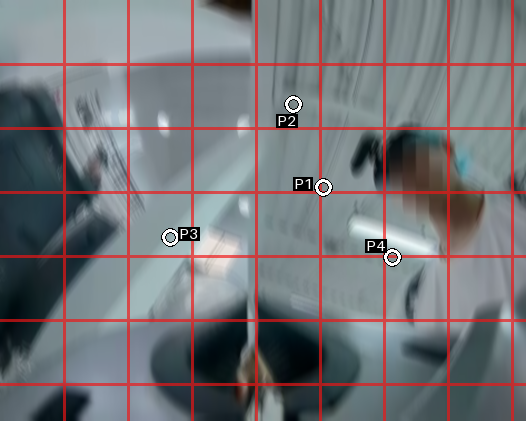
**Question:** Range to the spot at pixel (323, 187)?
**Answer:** Depth: 1.89m.

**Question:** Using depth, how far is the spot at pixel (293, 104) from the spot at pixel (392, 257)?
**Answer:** I get 2.53m.

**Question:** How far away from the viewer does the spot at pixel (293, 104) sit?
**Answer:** Its depth is about 1.40m.

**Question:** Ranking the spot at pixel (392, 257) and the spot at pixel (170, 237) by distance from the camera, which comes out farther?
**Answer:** The spot at pixel (392, 257) is further.

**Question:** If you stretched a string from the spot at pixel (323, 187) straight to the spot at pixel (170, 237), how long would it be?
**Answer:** That's roughly 1.73m.

